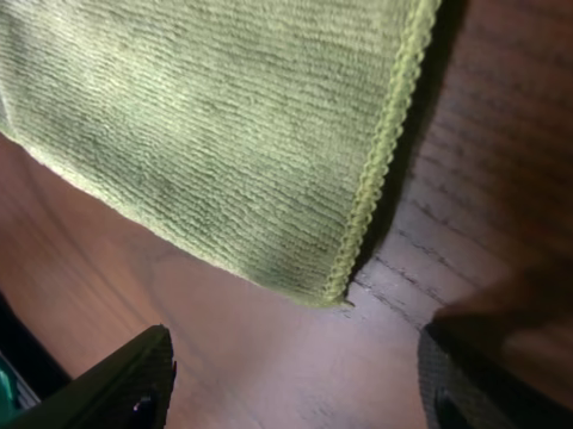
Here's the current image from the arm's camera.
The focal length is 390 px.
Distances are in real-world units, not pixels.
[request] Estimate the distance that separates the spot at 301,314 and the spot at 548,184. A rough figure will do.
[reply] 7 cm
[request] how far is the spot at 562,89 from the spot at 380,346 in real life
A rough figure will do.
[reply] 7 cm
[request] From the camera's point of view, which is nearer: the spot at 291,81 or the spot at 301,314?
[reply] The spot at 291,81
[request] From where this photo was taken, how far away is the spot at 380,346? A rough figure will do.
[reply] 10 cm
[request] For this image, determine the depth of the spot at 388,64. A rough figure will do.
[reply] 7 cm
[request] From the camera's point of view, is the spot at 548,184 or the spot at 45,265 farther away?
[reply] The spot at 45,265
